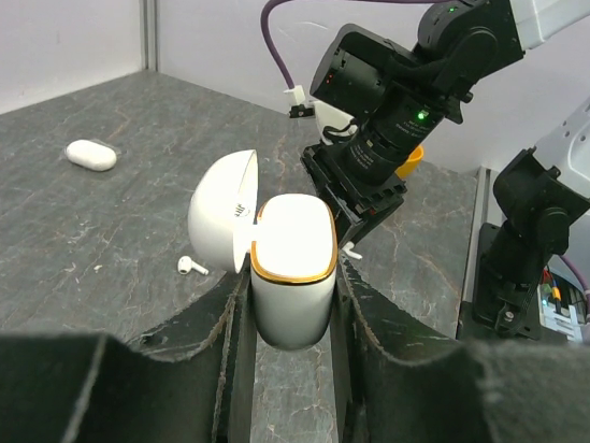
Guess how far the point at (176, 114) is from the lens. 0.736 m.
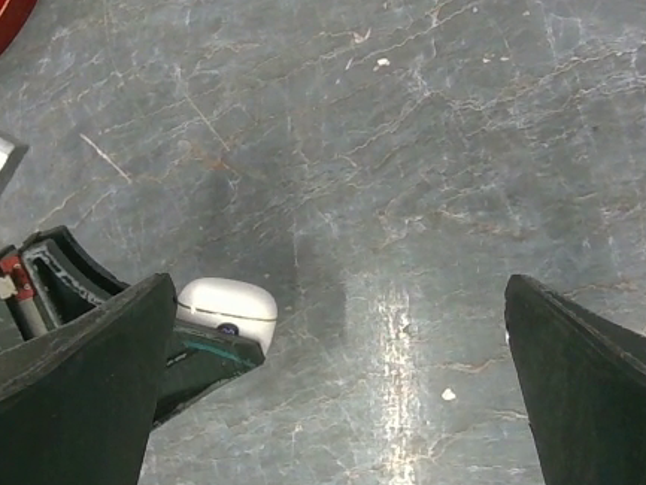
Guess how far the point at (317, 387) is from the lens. 0.365 m.
